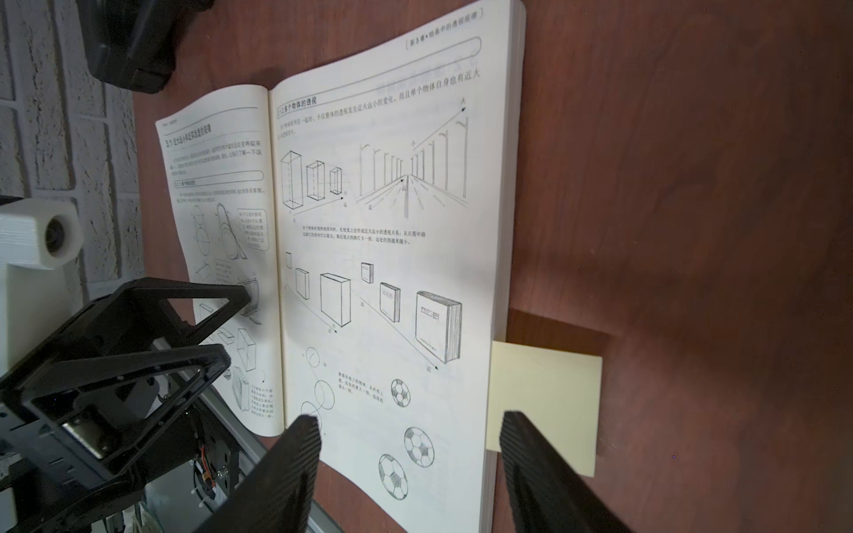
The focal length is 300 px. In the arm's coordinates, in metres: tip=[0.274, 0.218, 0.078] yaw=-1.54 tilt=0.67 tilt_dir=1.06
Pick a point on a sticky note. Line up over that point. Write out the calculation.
Sticky note: at (549, 397)
Going straight down, the gripper lands at: (487, 358)
Error right in the image ≈ 0.029 m
Error up in the image ≈ -0.010 m
Image right, in the arm's axes = (cos(yaw), sin(yaw)) = (cos(-1.54), sin(-1.54)) = (0.031, -1.000)
Image up, in the arm's axes = (-sin(yaw), cos(yaw)) = (1.000, 0.031)
Move = error right × image right + error up × image up = 0.029 × (0.031, -1.000) + (-0.010) × (1.000, 0.031) = (-0.009, -0.029) m
New position = tip + move = (0.274, 0.218) + (-0.009, -0.029) = (0.265, 0.189) m
Distance to move = √((-0.009)² + (-0.029)²) = 0.030 m
Lined up before the move (within 0.02 m)? 0.030 ≥ 0.02, so no
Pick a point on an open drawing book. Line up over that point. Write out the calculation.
Open drawing book: at (393, 184)
Going straight down, the gripper lands at: (487, 358)
Error right in the image ≈ -0.063 m
Error up in the image ≈ 0.081 m
Image right, in the arm's axes = (cos(yaw), sin(yaw)) = (cos(-1.54), sin(-1.54)) = (0.031, -1.000)
Image up, in the arm's axes = (-sin(yaw), cos(yaw)) = (1.000, 0.031)
Move = error right × image right + error up × image up = -0.063 × (0.031, -1.000) + 0.081 × (1.000, 0.031) = (0.079, 0.066) m
New position = tip + move = (0.274, 0.218) + (0.079, 0.066) = (0.353, 0.284) m
Distance to move = √(0.079² + 0.066²) = 0.103 m
Lined up before the move (within 0.02 m)? 0.103 ≥ 0.02, so no
